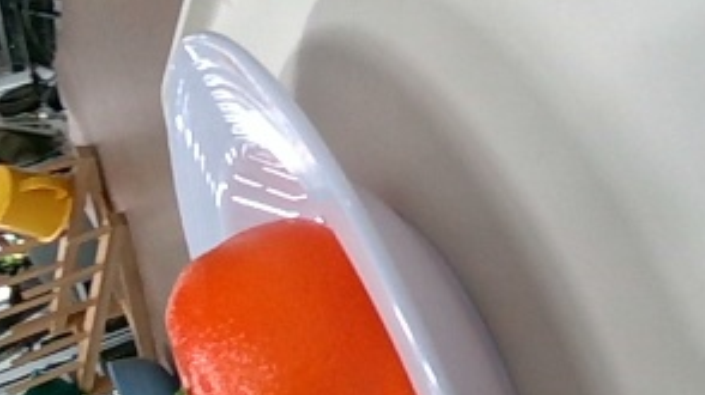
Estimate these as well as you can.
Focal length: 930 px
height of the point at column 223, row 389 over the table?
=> 5.9 cm.
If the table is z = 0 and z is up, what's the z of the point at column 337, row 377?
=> 3.7 cm.
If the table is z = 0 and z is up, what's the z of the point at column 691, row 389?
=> 0.0 cm.
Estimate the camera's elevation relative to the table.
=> 9.0 cm.
